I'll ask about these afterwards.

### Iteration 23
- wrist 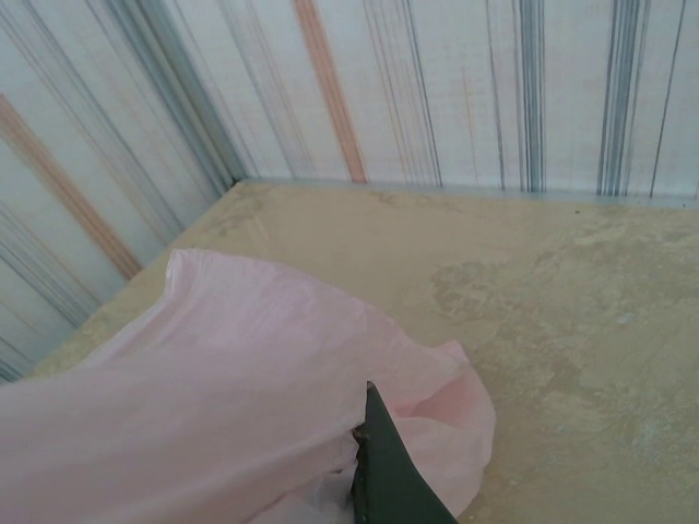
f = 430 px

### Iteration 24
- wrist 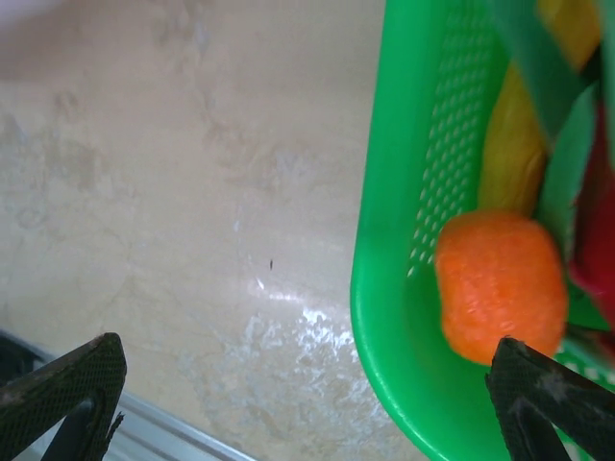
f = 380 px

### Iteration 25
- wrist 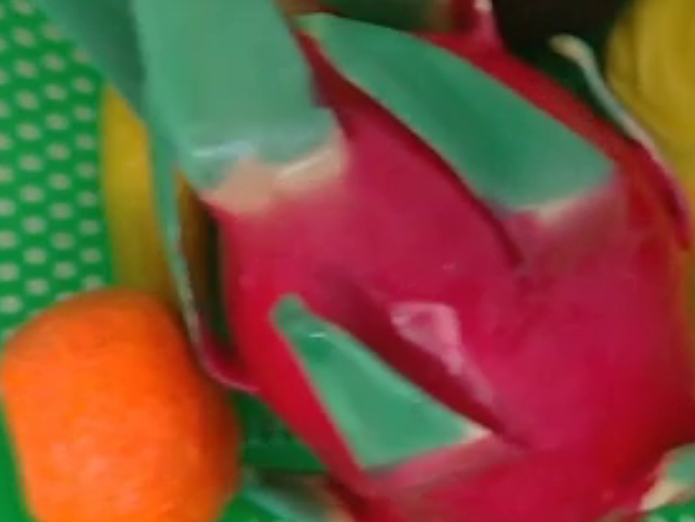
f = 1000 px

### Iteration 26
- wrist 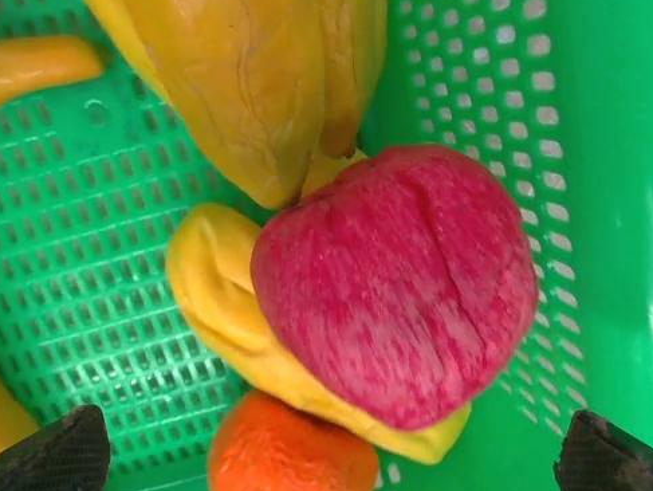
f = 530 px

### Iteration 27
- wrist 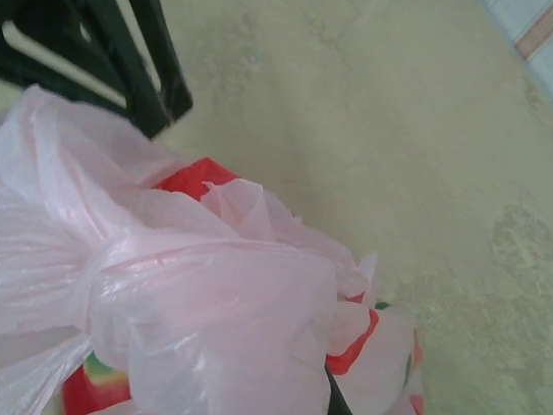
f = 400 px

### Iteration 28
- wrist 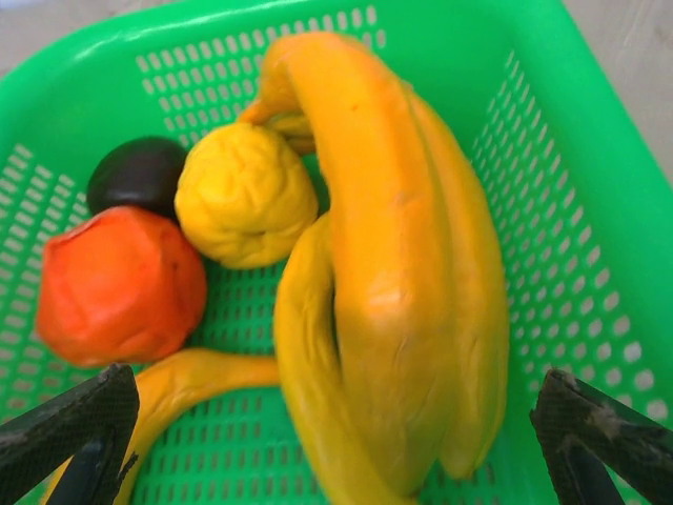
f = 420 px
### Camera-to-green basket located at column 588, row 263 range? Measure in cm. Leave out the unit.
12.6

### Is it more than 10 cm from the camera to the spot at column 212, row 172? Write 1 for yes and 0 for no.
1

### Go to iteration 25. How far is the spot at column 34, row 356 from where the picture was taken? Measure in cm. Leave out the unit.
19.3

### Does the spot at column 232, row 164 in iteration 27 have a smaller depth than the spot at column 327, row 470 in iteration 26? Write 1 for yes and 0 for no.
0

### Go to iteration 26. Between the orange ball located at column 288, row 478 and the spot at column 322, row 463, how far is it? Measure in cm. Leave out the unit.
1.1

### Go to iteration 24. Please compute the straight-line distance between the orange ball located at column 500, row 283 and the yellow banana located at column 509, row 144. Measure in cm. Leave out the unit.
7.0

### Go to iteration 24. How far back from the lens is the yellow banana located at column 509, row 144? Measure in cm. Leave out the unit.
16.0

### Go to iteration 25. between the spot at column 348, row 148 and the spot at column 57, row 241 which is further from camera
spot at column 57, row 241

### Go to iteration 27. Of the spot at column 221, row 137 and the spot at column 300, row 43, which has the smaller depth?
spot at column 221, row 137

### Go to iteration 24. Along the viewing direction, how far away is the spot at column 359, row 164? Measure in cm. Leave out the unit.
22.5

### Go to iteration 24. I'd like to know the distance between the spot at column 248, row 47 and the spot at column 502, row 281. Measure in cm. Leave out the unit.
20.7

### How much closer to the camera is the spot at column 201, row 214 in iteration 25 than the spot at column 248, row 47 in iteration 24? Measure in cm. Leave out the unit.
4.1

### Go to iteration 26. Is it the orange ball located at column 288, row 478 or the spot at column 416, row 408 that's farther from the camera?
orange ball located at column 288, row 478

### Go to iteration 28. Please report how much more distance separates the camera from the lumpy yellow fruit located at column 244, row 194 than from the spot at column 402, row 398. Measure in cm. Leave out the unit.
7.3

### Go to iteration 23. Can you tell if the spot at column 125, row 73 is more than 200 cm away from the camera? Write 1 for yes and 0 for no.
0

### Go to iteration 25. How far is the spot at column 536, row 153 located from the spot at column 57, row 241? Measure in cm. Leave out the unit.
12.3

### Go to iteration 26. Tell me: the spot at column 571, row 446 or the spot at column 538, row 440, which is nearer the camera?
spot at column 571, row 446

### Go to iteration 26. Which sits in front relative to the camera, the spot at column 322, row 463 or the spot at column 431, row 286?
spot at column 431, row 286

